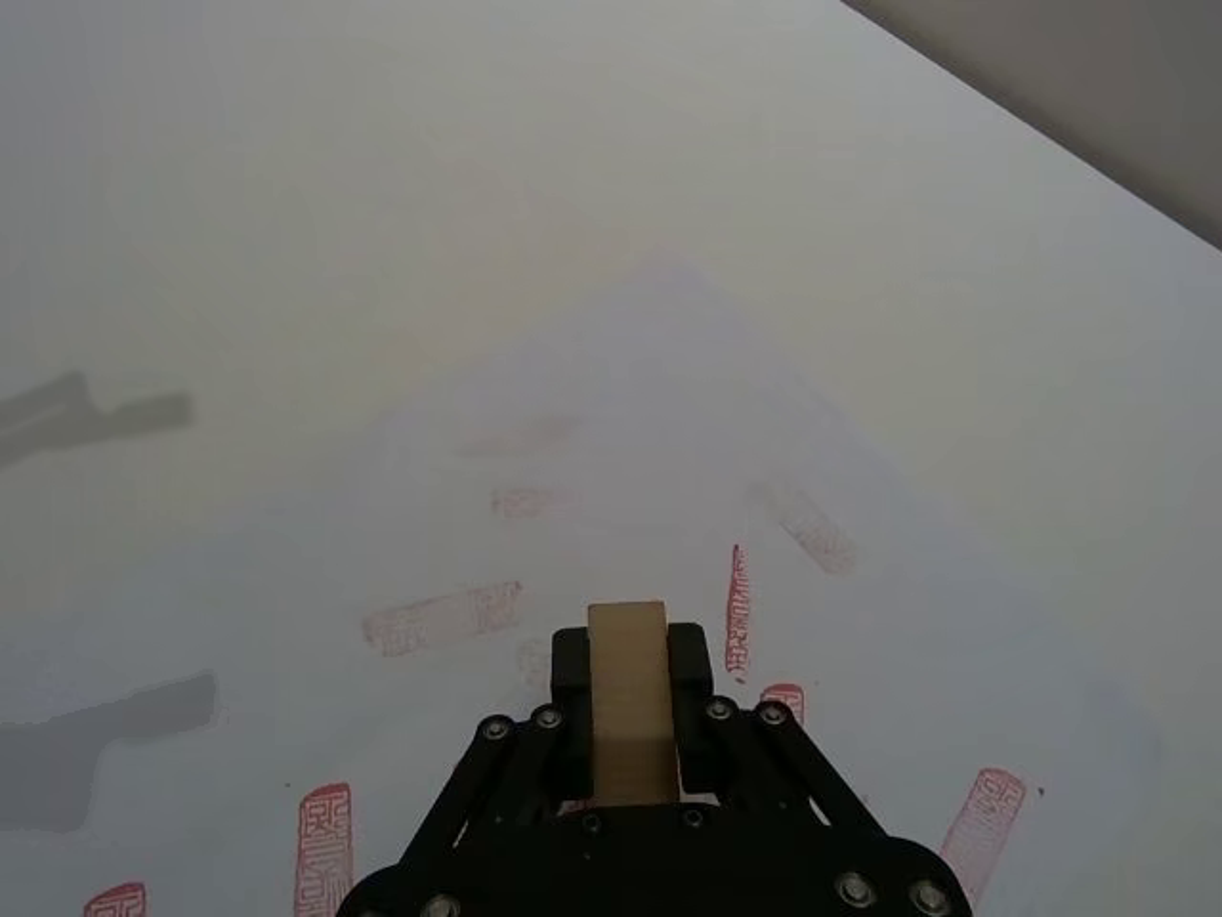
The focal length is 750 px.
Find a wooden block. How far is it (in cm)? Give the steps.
Location: (631, 667)
Endpoints: (592, 706), (668, 701)
Span in pixels = √((668 - 592)² + (706 - 701)²) = 76 px
Physical span ≈ 1.6 cm
Distance from the camera = focal length × physical span / span in pixels = 750 × 1.6 / 76 = 15.8 cm
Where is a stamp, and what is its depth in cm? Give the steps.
Location: (325, 816)
Endpoints: (298, 850), (352, 850)
Span in pixels = 352 - 298 = 54 px
Physical span ≈ 1.2 cm
Distance from the camera = focal length × physical span / span in pixels = 750 × 1.2 / 54 = 16.7 cm
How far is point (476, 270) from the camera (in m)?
0.247
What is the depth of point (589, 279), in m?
0.248
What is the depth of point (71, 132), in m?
0.261
